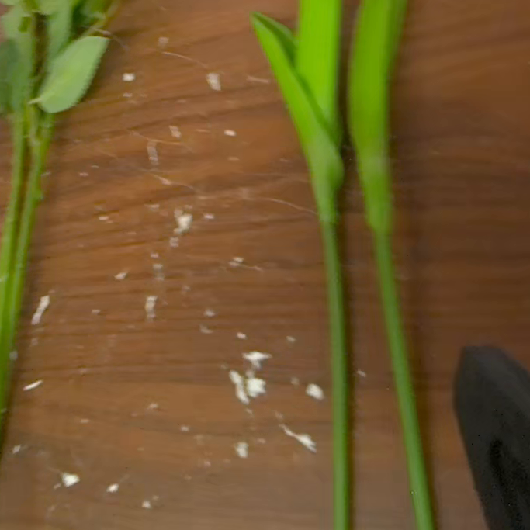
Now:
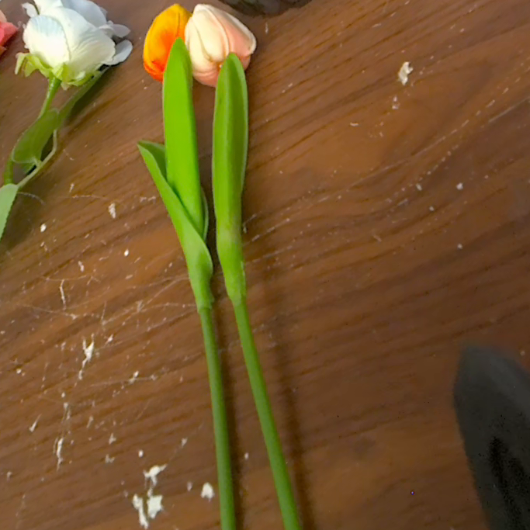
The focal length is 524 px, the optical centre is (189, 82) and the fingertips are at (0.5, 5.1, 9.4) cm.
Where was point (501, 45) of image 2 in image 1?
out of view
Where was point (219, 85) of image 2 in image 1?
out of view
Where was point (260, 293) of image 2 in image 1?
[393, 221]
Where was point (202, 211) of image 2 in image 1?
[337, 119]
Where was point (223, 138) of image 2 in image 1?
[374, 45]
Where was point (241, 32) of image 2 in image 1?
out of view
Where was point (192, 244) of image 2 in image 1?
[320, 152]
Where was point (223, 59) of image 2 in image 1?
out of view
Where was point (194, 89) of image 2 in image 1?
out of view
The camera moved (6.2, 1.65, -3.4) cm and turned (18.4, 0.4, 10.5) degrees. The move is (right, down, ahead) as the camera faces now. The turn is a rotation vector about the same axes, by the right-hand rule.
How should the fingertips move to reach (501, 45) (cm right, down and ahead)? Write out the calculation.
In image 1: out of view, so can't triangulate
Depth by eye ~ 20.8 cm
Right of the camera = (x - centre x) * depth / focal length = (501 - 189) * 20.8 / 524 = 12.4 cm
Down from the camera = (y - centre y) * depth / focal length = (45 - 82) * 20.8 / 524 = -1.5 cm
Offset = (right, down, depth) - fingertips = (12.4, -1.5, 20.8) - (0.5, 5.1, 9.4) = (11.9, -6.6, 11.4) cm
Would the fingertips close on that exact spot? no
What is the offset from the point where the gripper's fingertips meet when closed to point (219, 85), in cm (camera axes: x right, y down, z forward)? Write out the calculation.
In image 1: out of view, so can't triangulate
Depth by eye ~ 26.4 cm
Right of the camera = (x - centre x) * depth / focal length = (219 - 189) * 26.4 / 524 = 1.5 cm
Down from the camera = (y - centre y) * depth / focal length = (85 - 82) * 26.4 / 524 = 0.2 cm
Offset = (right, down, depth) - fingertips = (1.5, 0.2, 26.4) - (0.5, 5.1, 9.4) = (1.0, -4.9, 17.0) cm
Would the fingertips close on that exact spot? no
